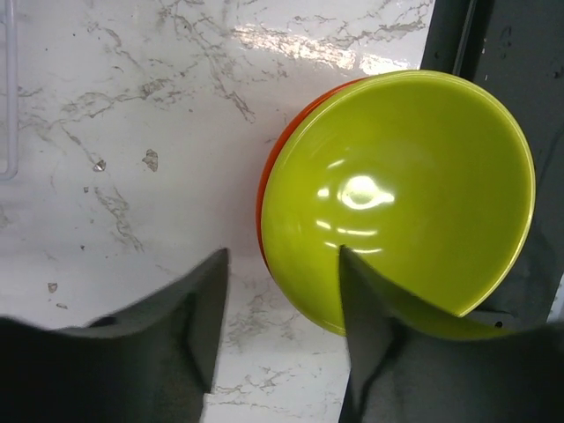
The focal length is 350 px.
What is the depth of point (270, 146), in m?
0.189
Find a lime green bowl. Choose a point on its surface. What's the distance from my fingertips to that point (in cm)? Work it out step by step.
Where the fingertips would meet: at (283, 256), depth ≈ 14.9 cm
Lime green bowl: at (408, 171), depth ≈ 16.4 cm
Ahead = object depth - fingertip depth = 16.4 - 14.9 = 1.5 cm
Right of the fingertips ≈ 5.9 cm
Down from the fingertips ≈ -3.8 cm
Total distance = sqrt(ahead^2 + right^2 + down^2) = sqrt(1.5^2 + 5.9^2 + (-3.8)^2) = 7.2 cm
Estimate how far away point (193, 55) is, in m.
0.170
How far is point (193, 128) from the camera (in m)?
0.178
